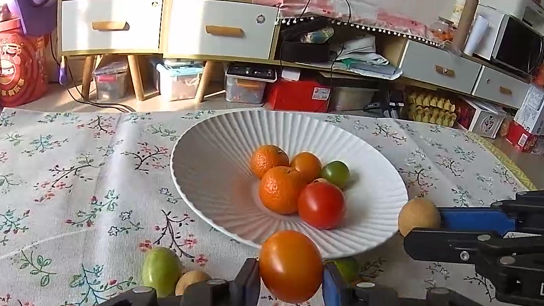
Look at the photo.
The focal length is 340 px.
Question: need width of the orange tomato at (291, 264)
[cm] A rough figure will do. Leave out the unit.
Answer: 3

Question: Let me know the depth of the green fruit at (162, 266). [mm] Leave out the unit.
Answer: 205

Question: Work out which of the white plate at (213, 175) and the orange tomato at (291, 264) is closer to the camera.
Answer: orange tomato

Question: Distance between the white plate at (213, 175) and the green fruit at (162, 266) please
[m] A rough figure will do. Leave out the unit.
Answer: 0.10

